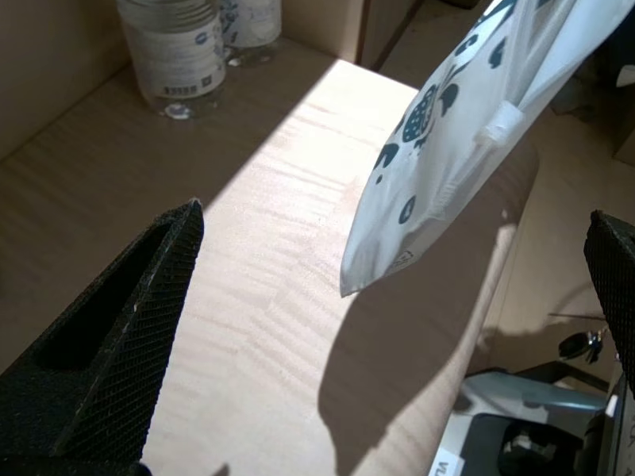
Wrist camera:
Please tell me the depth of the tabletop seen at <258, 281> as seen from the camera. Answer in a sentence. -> From the viewpoint of this photo, the tabletop seen at <258, 281> is 340 millimeters away.
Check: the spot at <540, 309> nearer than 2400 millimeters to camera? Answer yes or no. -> Yes
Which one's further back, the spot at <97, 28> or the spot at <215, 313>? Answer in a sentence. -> Of the spot at <97, 28> and the spot at <215, 313>, the more distant from the viewpoint is the spot at <97, 28>.
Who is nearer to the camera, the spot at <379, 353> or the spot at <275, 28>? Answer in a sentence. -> Of the two, the spot at <379, 353> and the spot at <275, 28>, the one nearest the camera is the spot at <379, 353>.
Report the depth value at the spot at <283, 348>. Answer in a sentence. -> From the lens, the spot at <283, 348> is about 314 millimeters away.
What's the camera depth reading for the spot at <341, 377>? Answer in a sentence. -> Judging by eye, the spot at <341, 377> is 305 millimeters from the camera.
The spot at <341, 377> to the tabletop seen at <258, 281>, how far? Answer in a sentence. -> The spot at <341, 377> and the tabletop seen at <258, 281> sit about 84 millimeters from each other.
